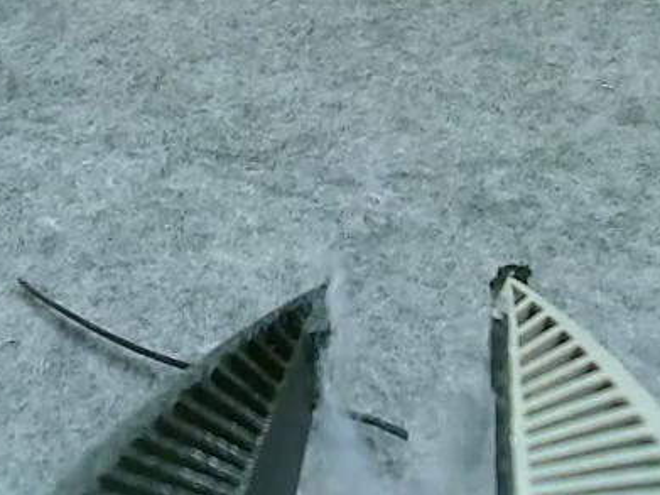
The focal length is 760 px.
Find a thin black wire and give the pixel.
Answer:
(98, 328)

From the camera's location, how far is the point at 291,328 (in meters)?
0.129

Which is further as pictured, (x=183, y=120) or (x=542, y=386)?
(x=183, y=120)

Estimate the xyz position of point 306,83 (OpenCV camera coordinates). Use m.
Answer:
(-0.007, -0.047, 0.216)

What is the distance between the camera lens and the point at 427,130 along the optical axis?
7.86 inches

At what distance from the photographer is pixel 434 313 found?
0.574 feet

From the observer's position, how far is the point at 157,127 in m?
0.220

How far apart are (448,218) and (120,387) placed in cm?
8.8

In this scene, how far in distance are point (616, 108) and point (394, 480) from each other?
10.7 centimetres

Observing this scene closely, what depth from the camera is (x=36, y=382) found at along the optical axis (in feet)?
0.619

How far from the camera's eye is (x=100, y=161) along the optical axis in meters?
0.218

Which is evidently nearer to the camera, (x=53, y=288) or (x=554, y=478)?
(x=554, y=478)

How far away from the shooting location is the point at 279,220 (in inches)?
7.72

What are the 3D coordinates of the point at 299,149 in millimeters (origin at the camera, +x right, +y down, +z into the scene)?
(-8, -27, 206)

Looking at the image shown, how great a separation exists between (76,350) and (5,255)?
39 millimetres

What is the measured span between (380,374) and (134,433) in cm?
8.1

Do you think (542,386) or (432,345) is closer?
(542,386)

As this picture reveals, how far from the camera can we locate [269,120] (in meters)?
0.213
